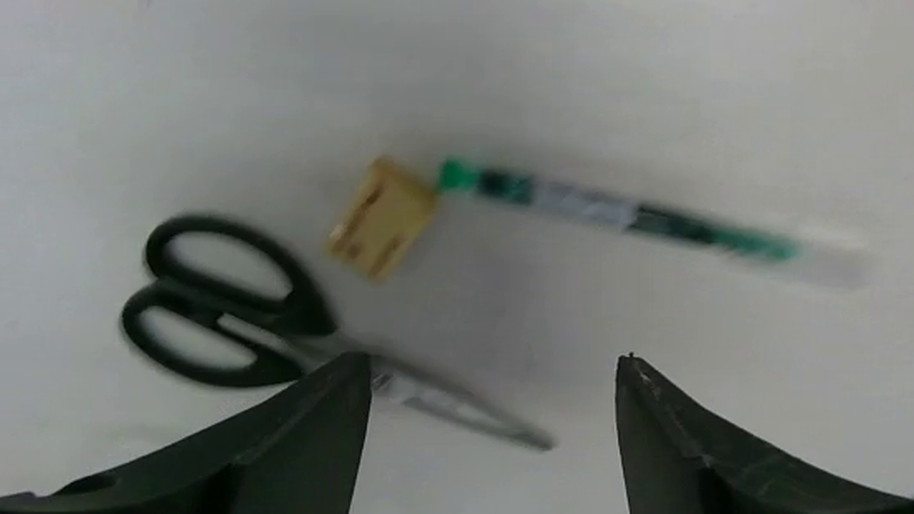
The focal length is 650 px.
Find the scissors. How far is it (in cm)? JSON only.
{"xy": [303, 324], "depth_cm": 21.7}
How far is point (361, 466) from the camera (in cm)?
26.0
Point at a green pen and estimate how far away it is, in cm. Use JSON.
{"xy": [556, 199], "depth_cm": 19.4}
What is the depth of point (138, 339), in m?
0.217
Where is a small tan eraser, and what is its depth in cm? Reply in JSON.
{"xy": [395, 204], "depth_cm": 18.8}
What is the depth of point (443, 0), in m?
0.172
